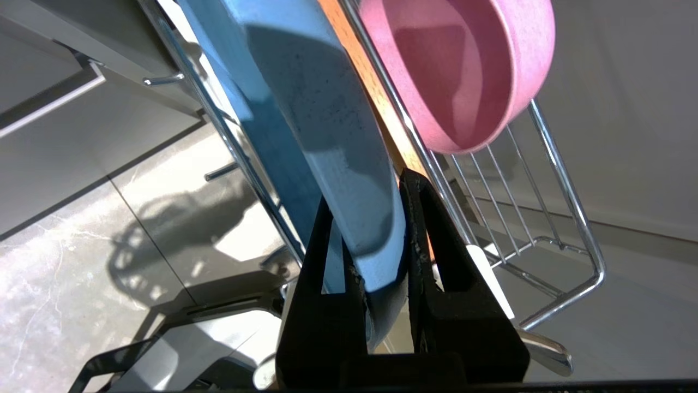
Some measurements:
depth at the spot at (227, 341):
562 mm
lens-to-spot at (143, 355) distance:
562 mm
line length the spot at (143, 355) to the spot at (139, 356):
16 mm
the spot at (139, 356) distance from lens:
570 mm
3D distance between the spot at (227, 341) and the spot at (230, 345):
8 mm
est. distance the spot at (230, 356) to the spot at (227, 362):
14 mm
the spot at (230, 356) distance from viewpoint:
566 mm
